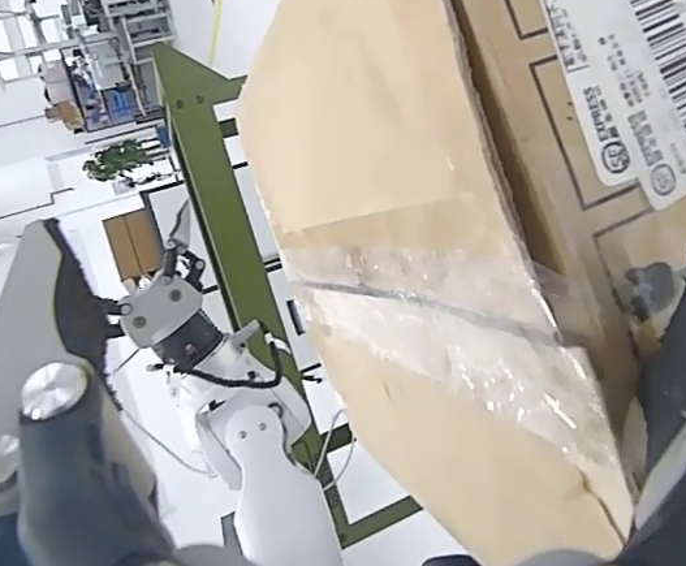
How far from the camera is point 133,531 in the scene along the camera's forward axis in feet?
0.240

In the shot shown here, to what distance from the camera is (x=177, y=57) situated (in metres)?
0.825

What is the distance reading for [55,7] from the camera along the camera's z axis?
5.562 m

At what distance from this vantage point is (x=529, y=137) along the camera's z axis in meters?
0.111

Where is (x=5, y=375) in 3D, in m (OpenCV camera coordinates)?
(-0.049, 0.013, 0.096)

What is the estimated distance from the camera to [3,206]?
7043mm

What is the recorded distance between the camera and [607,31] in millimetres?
114

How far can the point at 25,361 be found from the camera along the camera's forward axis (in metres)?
0.097

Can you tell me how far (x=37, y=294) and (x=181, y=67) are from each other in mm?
797

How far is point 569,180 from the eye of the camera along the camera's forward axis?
0.369 ft

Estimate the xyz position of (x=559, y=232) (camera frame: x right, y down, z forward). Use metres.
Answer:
(0.039, -0.009, 0.112)

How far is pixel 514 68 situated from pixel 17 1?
6.874m

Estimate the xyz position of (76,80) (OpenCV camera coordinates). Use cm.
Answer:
(-257.2, -191.8, 588.3)

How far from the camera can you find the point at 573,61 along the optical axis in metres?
0.112
